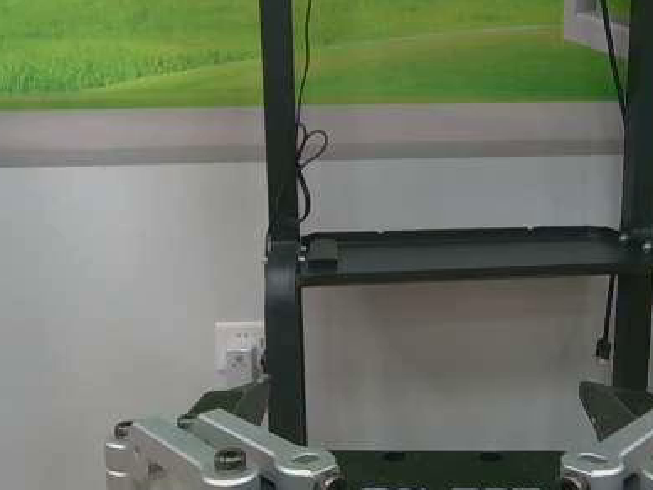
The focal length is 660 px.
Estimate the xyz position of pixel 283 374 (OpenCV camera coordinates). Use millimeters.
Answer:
(-51, 158, 812)

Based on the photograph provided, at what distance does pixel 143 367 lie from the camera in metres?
1.113

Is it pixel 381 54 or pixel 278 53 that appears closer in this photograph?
pixel 278 53

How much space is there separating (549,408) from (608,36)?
616 mm

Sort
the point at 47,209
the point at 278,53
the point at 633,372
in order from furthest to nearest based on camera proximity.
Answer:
the point at 47,209, the point at 633,372, the point at 278,53

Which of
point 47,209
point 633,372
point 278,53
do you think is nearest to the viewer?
point 278,53

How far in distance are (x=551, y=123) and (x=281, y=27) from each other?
446 millimetres

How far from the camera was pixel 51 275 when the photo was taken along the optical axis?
42.78 inches

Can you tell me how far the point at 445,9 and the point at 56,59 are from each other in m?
0.586

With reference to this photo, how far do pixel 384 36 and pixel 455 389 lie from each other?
0.586 meters

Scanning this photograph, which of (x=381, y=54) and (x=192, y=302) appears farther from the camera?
(x=192, y=302)

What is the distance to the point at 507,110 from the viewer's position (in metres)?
1.009

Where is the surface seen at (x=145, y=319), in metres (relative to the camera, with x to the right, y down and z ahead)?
(-0.288, 0.119, 1.096)

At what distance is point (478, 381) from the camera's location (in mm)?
1096

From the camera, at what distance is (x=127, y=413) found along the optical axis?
1115 mm

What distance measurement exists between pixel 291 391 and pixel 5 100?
0.630 meters

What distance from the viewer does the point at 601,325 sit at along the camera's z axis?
3.508ft

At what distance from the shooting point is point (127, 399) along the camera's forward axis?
1.125 m

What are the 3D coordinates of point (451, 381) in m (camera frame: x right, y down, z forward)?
(0.212, 0.230, 1.097)

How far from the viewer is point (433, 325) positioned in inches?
42.47

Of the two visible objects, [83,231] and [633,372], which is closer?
[633,372]

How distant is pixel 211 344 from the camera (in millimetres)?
1100

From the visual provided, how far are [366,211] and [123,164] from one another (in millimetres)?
380
